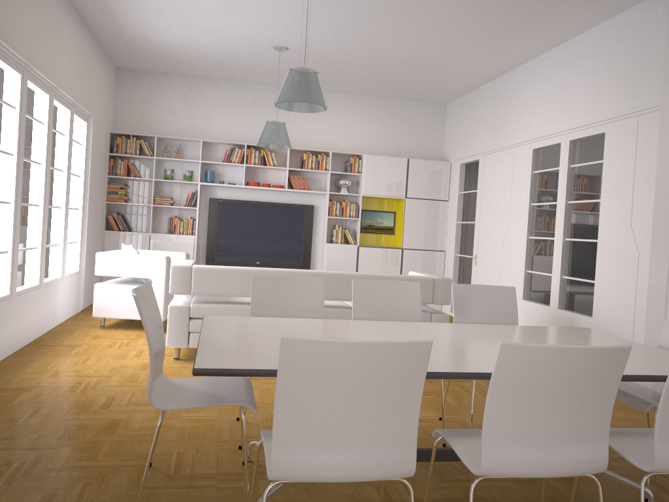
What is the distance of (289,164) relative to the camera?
30.6 feet

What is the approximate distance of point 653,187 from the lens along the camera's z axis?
16.5ft

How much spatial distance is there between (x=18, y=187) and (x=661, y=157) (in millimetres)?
5370

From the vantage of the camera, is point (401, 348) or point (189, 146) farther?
point (189, 146)

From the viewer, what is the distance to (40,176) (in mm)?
5646

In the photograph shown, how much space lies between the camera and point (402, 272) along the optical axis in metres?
9.44

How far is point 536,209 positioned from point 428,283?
2.25m

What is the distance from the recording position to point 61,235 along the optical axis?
6.44 meters

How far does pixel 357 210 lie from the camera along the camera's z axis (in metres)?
9.31

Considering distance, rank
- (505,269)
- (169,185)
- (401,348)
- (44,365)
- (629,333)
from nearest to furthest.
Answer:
(401,348)
(44,365)
(629,333)
(505,269)
(169,185)

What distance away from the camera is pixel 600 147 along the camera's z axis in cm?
584

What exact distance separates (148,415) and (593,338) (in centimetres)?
273

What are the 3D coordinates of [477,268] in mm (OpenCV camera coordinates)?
(2066, 434, 8346)

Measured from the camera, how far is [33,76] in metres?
5.14

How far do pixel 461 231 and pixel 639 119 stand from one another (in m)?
4.31

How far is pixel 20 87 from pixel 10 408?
2706 millimetres

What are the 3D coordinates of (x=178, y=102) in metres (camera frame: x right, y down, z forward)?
(-2.45, -2.13, 9.07)

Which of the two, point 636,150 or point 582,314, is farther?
point 582,314

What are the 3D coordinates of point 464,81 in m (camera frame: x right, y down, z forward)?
(1.88, -2.28, 8.38)

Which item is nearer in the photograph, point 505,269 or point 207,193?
point 505,269

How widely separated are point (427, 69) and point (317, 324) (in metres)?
5.64

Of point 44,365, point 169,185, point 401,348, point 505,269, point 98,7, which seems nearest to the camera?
point 401,348

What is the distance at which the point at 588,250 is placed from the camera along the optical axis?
594cm
